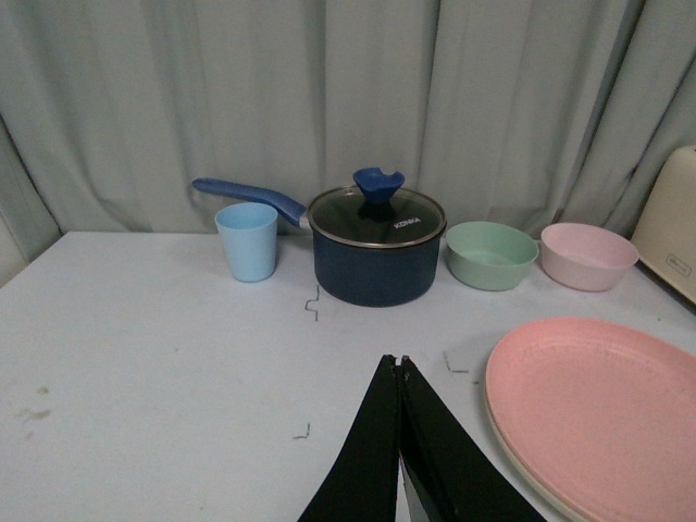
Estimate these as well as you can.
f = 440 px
Q: What's the z-distance of point column 52, row 264 from the camera, in cm? Roughly is fine. Digits only.
A: 60
Q: Along the viewing direction, how far away is point column 675, row 298, in cm? Roughly is fine. Digits only.
A: 56
Q: Distance between point column 58, row 26 and the pink plate near column 598, row 413 please
Use cm. Roughly is fine. Digits only.
A: 69
Q: Which is at less depth: the pink plate near column 598, row 413 or point column 58, row 26?
A: pink plate near column 598, row 413
Q: In this picture, how far from the camera is point column 581, row 385, in cm? Roughly is fine. Digits only.
A: 41
Q: Is point column 56, row 176 further back in the scene than point column 429, row 332? Answer yes or no.
A: Yes.
